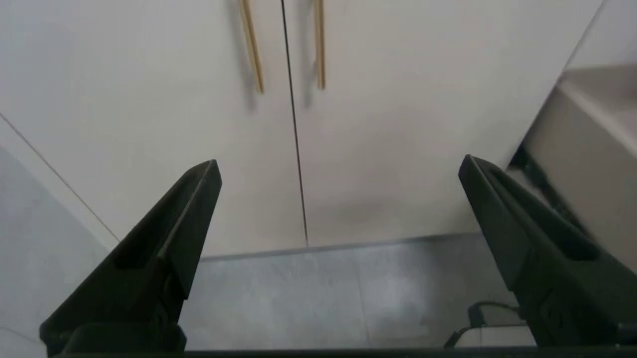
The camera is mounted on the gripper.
Point x=387, y=28 sits 0.375 m from the camera.
Point x=438, y=219 has a depth from the camera of 0.719 m.
The camera depth at point x=543, y=149 is 0.542 m.
Of point x=351, y=31 and point x=433, y=233, the more distant from the viewpoint is point x=433, y=233.
In camera coordinates, point x=300, y=291 has a depth of 0.795 m.
The estimated distance from point x=387, y=28 to point x=256, y=259 is 0.657 m.
The camera sees point x=256, y=259 at a depth of 0.852 m.
